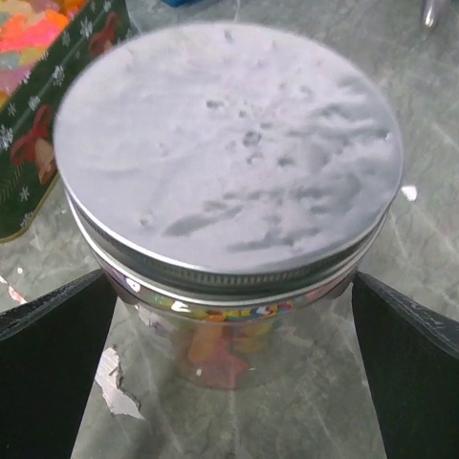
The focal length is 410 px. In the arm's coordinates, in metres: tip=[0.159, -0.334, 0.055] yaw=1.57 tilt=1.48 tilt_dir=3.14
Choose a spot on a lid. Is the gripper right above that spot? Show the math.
Lid: at (228, 139)
Where the gripper would land: (231, 280)
Error right in the image ≈ -0.002 m
Error up in the image ≈ 0.005 m
Image right, in the arm's axes = (cos(yaw), sin(yaw)) = (cos(1.57), sin(1.57)) = (0.001, 1.000)
Image up, in the arm's axes = (-sin(yaw), cos(yaw)) = (-1.000, 0.001)
Move = error right × image right + error up × image up = -0.002 × (0.001, 1.000) + 0.005 × (-1.000, 0.001) = (-0.005, -0.002) m
Goal = tip + move = (0.159, -0.334) + (-0.005, -0.002) = (0.154, -0.336) m
Length of the move = √((-0.005)² + (-0.002)²) = 0.005 m
Lined up (within 0.02 m)? 0.005 < 0.02, so yes
